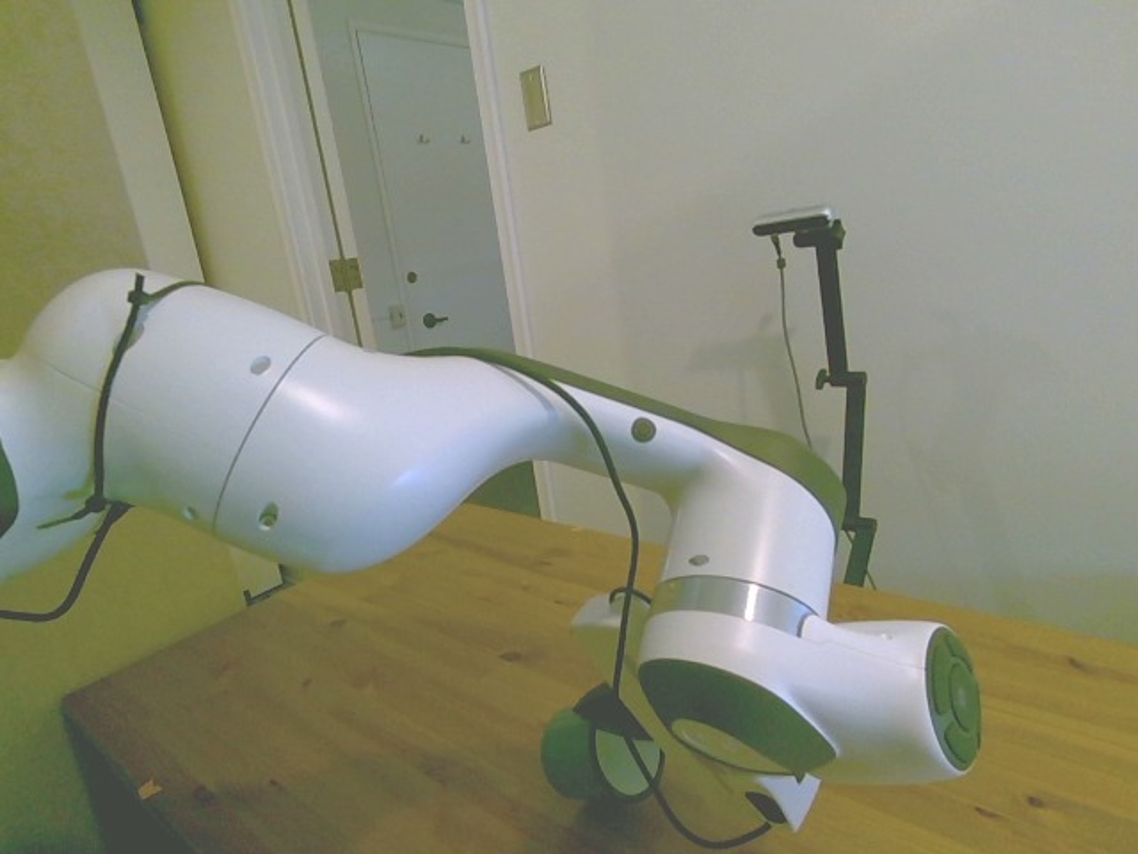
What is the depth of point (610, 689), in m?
0.589
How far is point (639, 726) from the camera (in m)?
0.562
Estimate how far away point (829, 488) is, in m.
0.403
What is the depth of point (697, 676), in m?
0.341
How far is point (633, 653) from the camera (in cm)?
50.0
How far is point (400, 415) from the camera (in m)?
0.317
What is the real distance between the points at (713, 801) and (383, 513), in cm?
38.5
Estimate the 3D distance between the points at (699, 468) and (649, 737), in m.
0.271
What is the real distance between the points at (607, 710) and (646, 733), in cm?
3.7
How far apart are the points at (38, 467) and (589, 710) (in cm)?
44.9
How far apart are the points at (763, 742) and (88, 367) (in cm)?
34.3
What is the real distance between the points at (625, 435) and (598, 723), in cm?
32.6
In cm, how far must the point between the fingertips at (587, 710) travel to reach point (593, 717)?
2.7
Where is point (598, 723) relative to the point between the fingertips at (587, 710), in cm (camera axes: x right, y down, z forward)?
0.8, 0.0, -2.7
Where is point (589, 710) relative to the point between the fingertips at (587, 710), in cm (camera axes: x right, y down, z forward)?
0.1, -1.2, -2.9
